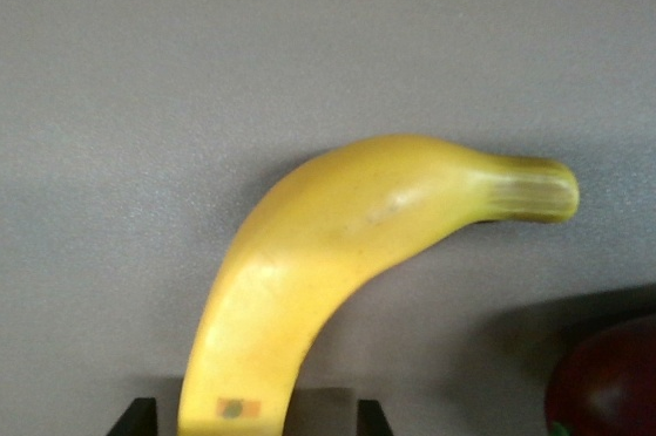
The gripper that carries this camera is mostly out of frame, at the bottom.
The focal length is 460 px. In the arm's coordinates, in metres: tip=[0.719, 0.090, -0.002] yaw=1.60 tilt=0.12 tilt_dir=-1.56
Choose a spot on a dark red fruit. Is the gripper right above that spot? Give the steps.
Dark red fruit: at (609, 434)
Where the gripper would land: (255, 433)
Error right in the picture ≈ 0.096 m
Error up in the picture ≈ 0.023 m
Picture right, in the arm's axes = (cos(yaw), sin(yaw)) = (cos(1.60), sin(1.60)) = (-0.029, 1.000)
Picture up, in the arm's axes = (-sin(yaw), cos(yaw)) = (-1.000, -0.029)
Move = error right × picture right + error up × picture up = 0.096 × (-0.029, 1.000) + 0.023 × (-1.000, -0.029) = (-0.026, 0.095) m
New position = tip + move = (0.719, 0.090) + (-0.026, 0.095) = (0.693, 0.185) m
Length of the move = √((-0.026)² + 0.095²) = 0.098 m
Lined up (within 0.02 m)? 0.098 ≥ 0.02, so no
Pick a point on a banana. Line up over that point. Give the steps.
Banana: at (292, 280)
Where the gripper would land: (255, 433)
Error right in the picture ≈ 0.019 m
Error up in the picture ≈ 0.060 m
Picture right, in the arm's axes = (cos(yaw), sin(yaw)) = (cos(1.60), sin(1.60)) = (-0.029, 1.000)
Picture up, in the arm's axes = (-sin(yaw), cos(yaw)) = (-1.000, -0.029)
Move = error right × picture right + error up × picture up = 0.019 × (-0.029, 1.000) + 0.060 × (-1.000, -0.029) = (-0.061, 0.017) m
New position = tip + move = (0.719, 0.090) + (-0.061, 0.017) = (0.658, 0.107) m
Length of the move = √((-0.061)² + 0.017²) = 0.063 m
Lined up to begin with (within 0.02 m)? 0.063 ≥ 0.02, so no
